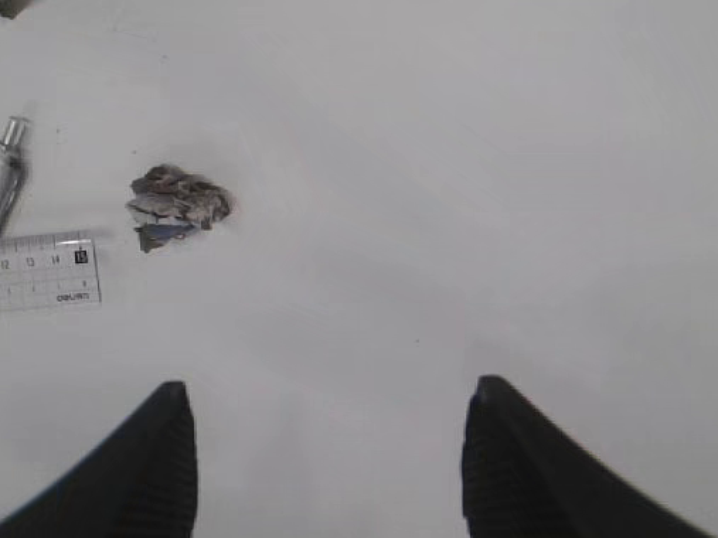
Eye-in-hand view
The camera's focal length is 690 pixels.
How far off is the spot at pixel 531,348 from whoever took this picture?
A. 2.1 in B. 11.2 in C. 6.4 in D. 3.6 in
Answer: B.
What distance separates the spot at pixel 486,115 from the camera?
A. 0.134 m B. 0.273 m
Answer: B.
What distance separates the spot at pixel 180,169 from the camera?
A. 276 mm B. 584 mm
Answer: A.
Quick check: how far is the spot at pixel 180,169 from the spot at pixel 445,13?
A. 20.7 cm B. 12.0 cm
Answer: B.
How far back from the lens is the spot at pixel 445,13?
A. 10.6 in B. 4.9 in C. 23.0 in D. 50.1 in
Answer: A.
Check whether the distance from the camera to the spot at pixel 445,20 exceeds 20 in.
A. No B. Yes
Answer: A.
